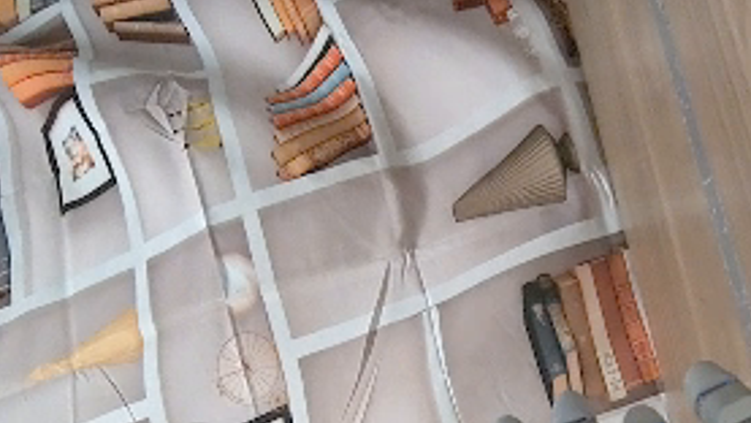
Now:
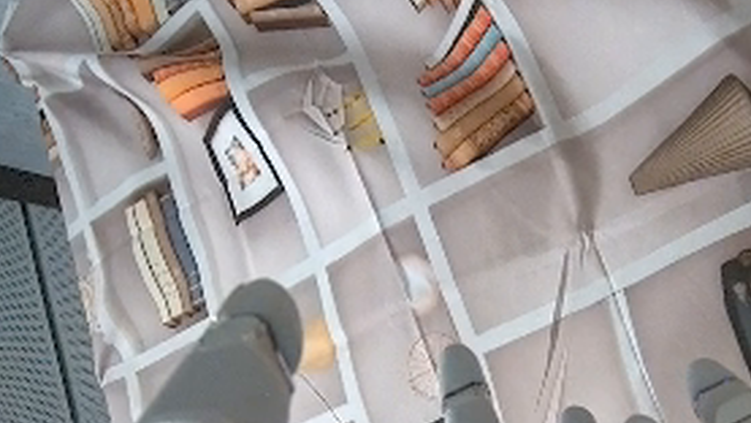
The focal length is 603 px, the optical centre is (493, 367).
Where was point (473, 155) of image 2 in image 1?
[307, 168]
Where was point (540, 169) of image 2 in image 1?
[370, 188]
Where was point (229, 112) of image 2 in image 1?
[69, 101]
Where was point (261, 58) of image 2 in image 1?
[115, 60]
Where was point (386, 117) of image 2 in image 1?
[227, 123]
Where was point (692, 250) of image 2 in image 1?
[498, 272]
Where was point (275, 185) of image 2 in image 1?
[107, 178]
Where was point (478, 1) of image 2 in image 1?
[331, 40]
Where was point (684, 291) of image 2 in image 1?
[490, 309]
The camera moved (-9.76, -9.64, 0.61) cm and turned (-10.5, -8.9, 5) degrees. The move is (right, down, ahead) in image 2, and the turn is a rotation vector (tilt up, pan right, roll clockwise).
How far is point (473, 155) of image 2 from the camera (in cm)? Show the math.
Same point in image 1: (307, 168)
Lens distortion: small, but non-square pixels can throw off triangulation
Depth by eye ≈ 60.3 cm
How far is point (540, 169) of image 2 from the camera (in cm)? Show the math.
Same point in image 1: (370, 188)
Lens distortion: small, but non-square pixels can throw off triangulation
Depth by eye ≈ 59.3 cm
